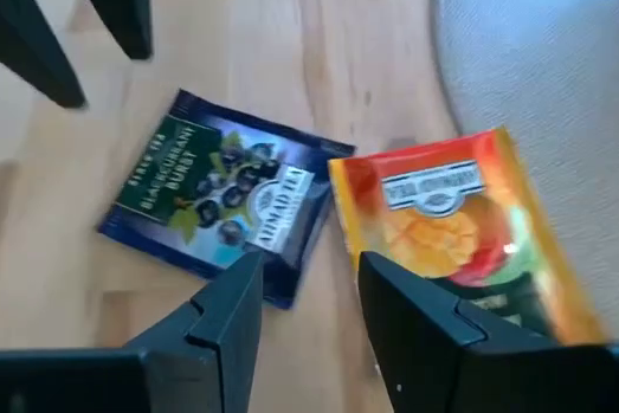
> Would pushing the dark blue tea sachet at pixel (213, 200) away from the orange sachet at pixel (463, 236) send it rightward in this image?
No.
> Taking horizontal pixel position as a number rising toward the right, does the orange sachet at pixel (463, 236) score higher than the dark blue tea sachet at pixel (213, 200)?
Yes.
